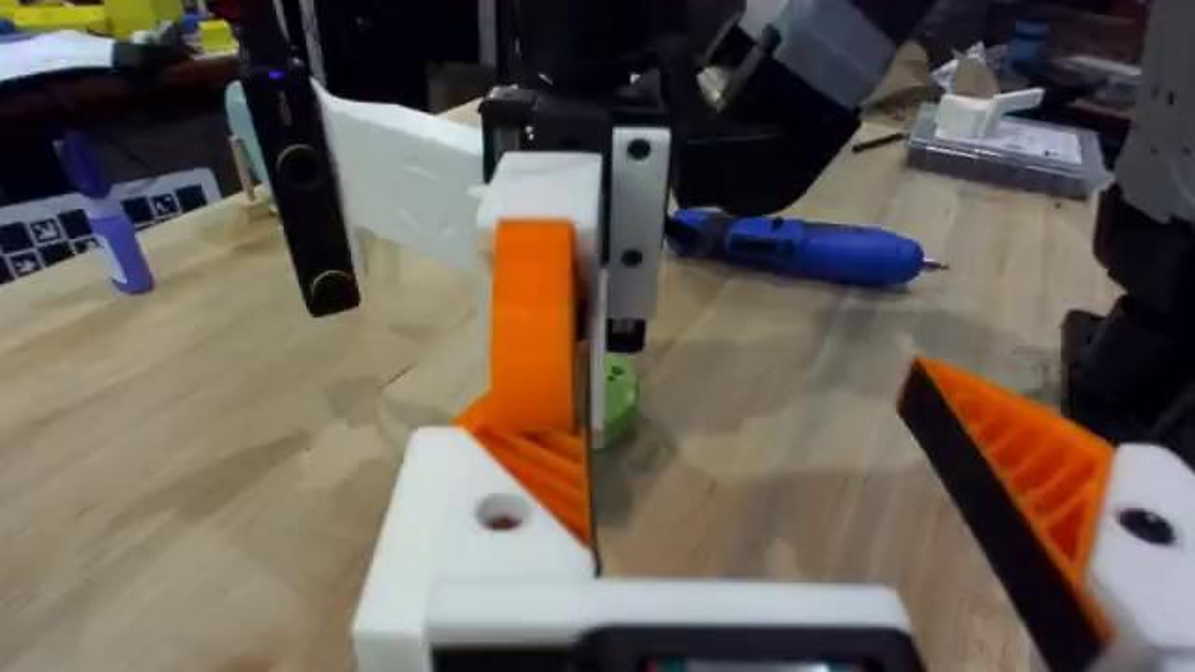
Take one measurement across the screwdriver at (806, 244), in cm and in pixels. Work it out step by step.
Physical size ≈ 4.5 cm
Edges: (803, 277), (809, 222)
Size in pixels = √((809 - 803)² + (277 - 222)²) = 55 px
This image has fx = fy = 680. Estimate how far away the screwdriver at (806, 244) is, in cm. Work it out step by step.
Distance from the camera = focal length · physical size / size in pixels = 680 · 4.5 / 55 = 55.6 cm
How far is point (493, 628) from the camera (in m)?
0.093
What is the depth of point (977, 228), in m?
0.667
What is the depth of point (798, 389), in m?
0.456
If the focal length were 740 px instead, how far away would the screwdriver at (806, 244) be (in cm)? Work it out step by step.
Distance from the camera = focal length · physical size / size in pixels = 740 · 4.5 / 55 = 60.5 cm
